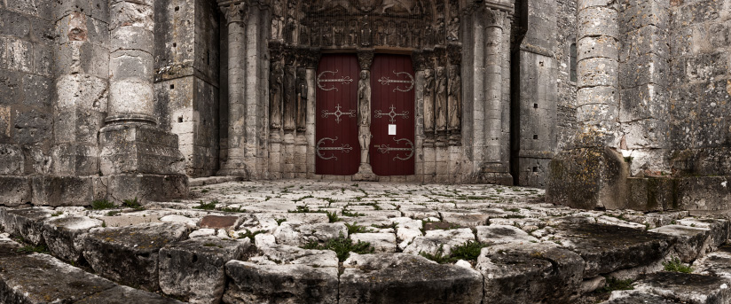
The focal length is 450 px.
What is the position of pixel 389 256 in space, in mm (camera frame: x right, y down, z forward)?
(135, 580, 2471)

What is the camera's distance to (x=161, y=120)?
9.48 metres

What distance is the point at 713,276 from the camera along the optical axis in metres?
2.51

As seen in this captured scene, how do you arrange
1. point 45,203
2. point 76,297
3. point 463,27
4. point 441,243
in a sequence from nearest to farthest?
point 76,297, point 441,243, point 45,203, point 463,27

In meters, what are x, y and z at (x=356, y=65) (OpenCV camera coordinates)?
(-0.23, -2.17, 11.14)

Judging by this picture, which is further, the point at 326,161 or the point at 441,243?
the point at 326,161

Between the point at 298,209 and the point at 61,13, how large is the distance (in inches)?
135

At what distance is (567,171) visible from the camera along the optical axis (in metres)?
4.69

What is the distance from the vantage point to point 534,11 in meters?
11.6

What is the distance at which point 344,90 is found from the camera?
1107 cm

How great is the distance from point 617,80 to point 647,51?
38 centimetres

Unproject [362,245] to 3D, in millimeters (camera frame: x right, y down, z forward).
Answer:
(-19, 569, 2723)

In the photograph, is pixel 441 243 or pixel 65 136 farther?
pixel 65 136

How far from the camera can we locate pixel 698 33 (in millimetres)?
4527

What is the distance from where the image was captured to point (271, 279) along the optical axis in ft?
7.16

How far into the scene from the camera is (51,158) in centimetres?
476

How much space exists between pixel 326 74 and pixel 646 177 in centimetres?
802

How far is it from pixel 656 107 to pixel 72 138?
6.12 meters

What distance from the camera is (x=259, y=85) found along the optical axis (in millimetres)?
10148

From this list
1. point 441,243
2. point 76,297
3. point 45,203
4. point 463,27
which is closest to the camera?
point 76,297

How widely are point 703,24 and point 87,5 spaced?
6.47m

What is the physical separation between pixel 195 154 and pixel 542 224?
7.46m

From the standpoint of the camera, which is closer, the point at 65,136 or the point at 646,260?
the point at 646,260
